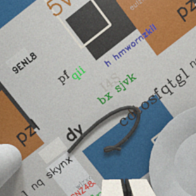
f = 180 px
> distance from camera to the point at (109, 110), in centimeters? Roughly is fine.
about 31 centimeters
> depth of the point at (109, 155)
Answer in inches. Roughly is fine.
about 12 inches
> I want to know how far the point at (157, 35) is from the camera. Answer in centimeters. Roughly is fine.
about 32 centimeters
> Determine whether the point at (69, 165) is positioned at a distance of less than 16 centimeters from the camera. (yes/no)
no
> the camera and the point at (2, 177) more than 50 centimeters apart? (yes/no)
no
